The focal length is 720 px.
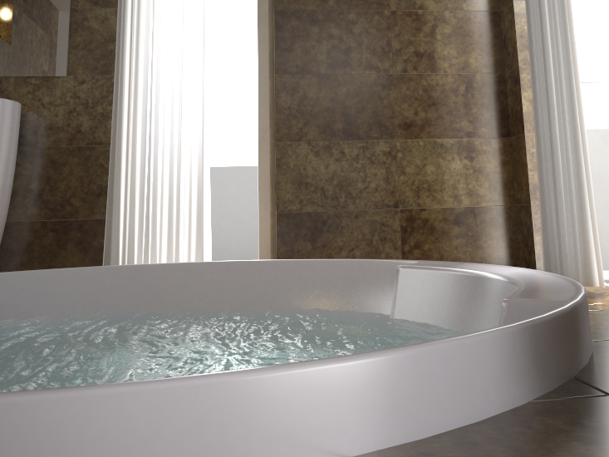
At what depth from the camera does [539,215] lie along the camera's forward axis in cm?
364

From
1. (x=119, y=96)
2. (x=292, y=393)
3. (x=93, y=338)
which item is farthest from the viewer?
(x=119, y=96)

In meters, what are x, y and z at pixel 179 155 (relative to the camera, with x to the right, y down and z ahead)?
(-0.62, -0.36, 3.65)

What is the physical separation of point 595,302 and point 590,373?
5.82ft

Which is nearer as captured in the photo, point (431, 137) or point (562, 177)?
point (562, 177)

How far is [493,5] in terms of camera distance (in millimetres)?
3814

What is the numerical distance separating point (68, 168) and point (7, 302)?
5.25 ft

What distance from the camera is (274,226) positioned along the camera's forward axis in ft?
12.7

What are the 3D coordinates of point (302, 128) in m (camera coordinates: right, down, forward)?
(-0.02, -0.51, 3.74)

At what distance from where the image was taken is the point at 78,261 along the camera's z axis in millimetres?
3667

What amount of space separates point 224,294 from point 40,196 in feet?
5.71

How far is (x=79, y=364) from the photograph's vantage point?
4.97 ft

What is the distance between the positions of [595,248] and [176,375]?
6.86 ft

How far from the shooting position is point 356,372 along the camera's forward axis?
2.42ft

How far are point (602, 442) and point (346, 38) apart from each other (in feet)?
10.7

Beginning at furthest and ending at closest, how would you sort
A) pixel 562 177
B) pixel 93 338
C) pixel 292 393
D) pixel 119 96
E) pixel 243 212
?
pixel 243 212 > pixel 119 96 > pixel 562 177 > pixel 93 338 > pixel 292 393

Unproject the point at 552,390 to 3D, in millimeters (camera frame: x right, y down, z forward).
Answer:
(307, 194, 942)

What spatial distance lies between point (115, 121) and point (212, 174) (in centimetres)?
265

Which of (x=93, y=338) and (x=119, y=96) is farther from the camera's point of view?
(x=119, y=96)

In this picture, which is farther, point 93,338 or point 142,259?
point 142,259

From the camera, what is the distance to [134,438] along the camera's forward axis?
0.67m

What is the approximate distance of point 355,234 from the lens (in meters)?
3.77

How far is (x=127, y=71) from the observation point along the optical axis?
12.0 feet
